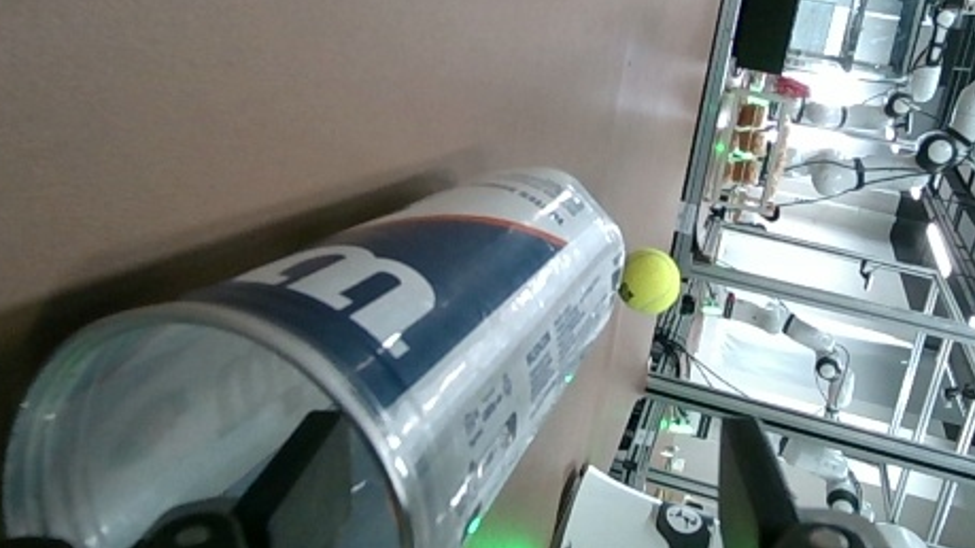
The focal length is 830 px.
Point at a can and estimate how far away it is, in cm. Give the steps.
Location: (440, 321)
Endpoints: (192, 293), (500, 487)
Apparent size = sqrt((500 - 192)^2 + (487 - 293)^2) = 364 px
Physical size: about 7.2 cm
Depth = focal length * physical size / apparent size = 830 * 7.2 / 364 = 16.4 cm
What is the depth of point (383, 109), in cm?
24.8
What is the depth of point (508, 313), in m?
0.190
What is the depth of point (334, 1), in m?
0.208
